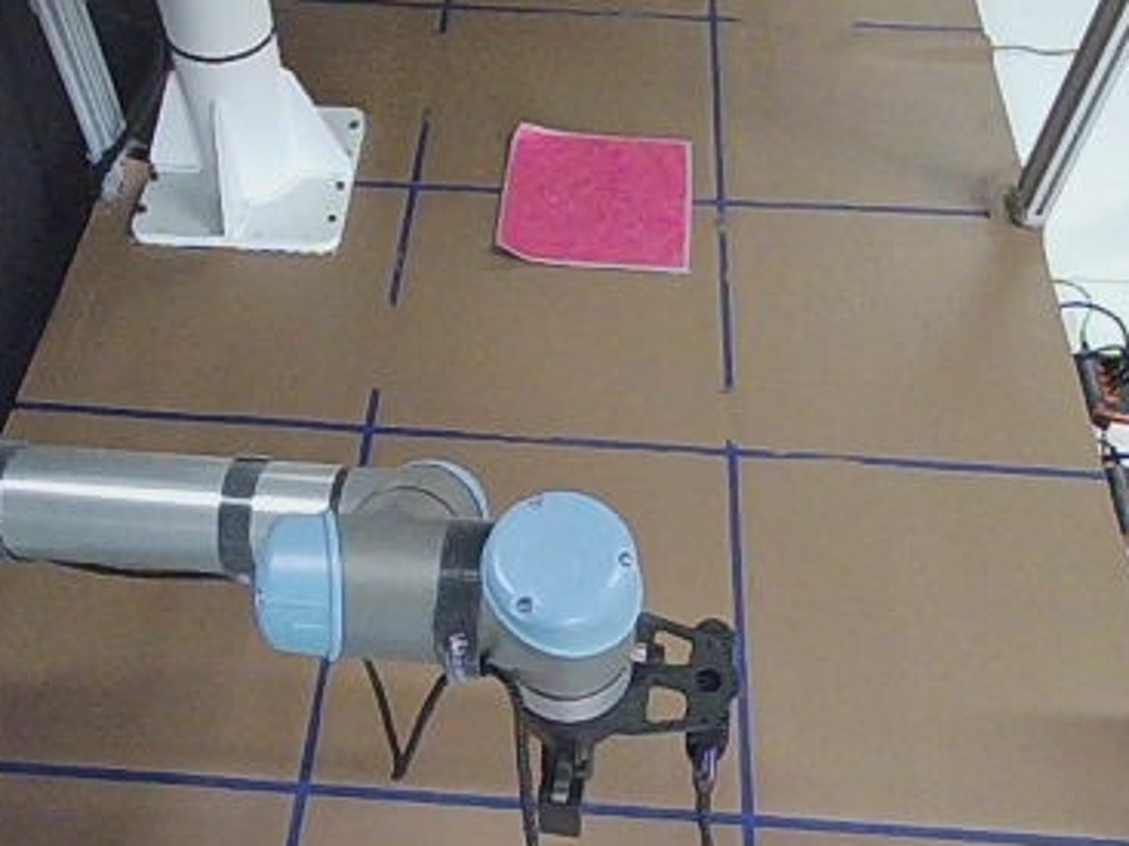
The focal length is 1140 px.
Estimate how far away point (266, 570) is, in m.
0.571
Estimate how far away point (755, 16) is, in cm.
169.9
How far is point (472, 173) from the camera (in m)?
1.499
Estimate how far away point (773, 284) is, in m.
1.380
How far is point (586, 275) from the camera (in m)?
1.386
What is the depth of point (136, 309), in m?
1.348
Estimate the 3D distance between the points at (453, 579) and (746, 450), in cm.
74.0
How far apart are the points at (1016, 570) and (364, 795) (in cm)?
68.2
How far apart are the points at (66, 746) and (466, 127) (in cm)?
94.4
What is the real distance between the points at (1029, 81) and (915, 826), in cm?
128.6
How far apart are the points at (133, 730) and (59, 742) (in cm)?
6.6
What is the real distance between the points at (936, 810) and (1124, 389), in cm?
64.9
